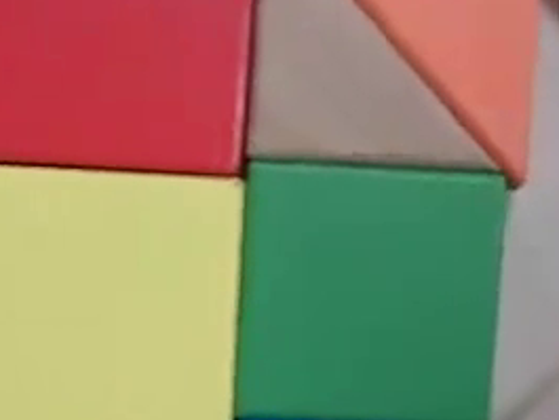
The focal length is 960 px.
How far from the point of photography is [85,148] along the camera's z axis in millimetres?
121

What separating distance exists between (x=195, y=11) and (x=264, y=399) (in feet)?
0.161

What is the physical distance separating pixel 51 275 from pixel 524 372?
2.47 inches

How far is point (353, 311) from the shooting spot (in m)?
0.119

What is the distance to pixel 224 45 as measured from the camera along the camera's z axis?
122 mm

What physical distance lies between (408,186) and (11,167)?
0.162 ft

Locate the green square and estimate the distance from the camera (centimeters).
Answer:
[370, 292], 11.9 centimeters

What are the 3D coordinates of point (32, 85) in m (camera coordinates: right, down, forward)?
(-0.031, -0.015, 0.122)

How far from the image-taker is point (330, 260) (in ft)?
0.392

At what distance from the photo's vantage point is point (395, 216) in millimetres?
120

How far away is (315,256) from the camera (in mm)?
119

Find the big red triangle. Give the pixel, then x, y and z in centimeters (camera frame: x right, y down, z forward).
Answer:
[76, 7], at (-2.5, -2.5, 12.2)

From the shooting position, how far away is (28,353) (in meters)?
0.119

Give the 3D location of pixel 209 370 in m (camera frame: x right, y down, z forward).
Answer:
(-0.009, 0.020, 0.119)

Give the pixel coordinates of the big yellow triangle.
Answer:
(32, 292)

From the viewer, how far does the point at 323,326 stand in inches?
4.69
